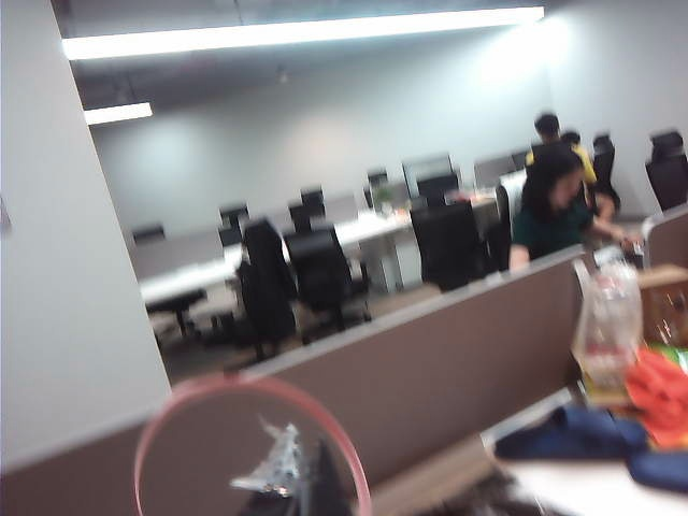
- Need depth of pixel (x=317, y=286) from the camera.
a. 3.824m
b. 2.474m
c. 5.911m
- a.
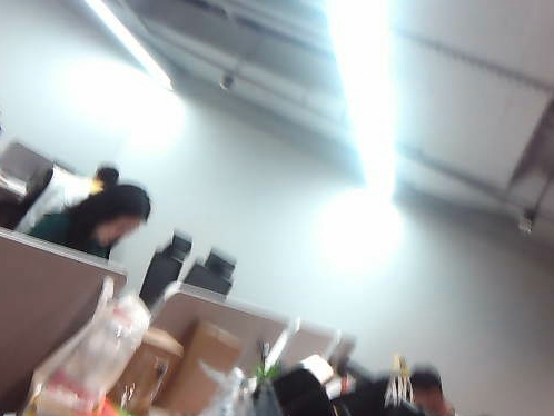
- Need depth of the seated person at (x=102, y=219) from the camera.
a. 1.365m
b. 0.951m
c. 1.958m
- c.
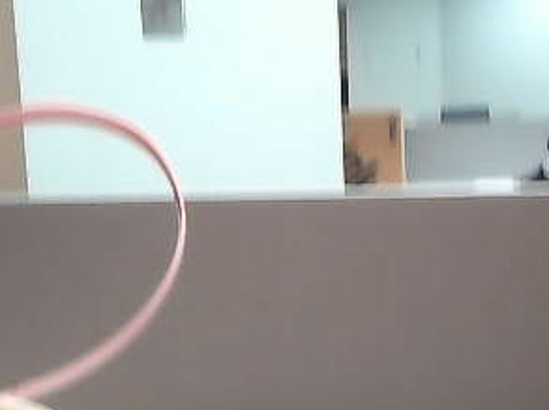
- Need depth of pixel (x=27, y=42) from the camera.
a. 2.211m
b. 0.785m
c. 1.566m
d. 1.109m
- a.
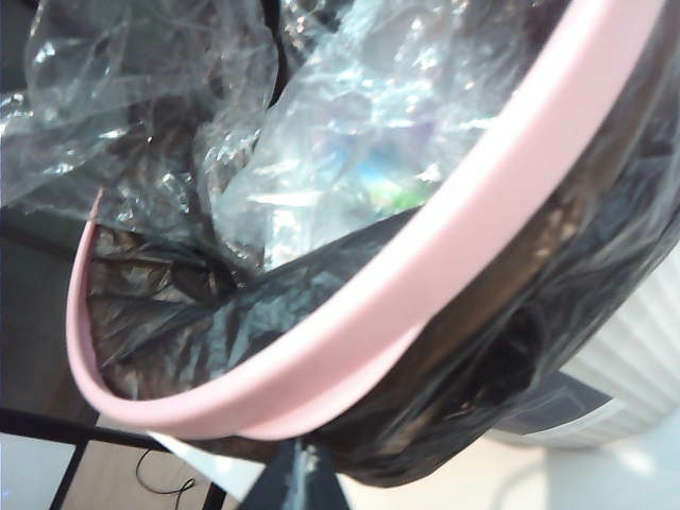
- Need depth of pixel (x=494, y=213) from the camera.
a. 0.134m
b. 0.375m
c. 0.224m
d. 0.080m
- d.
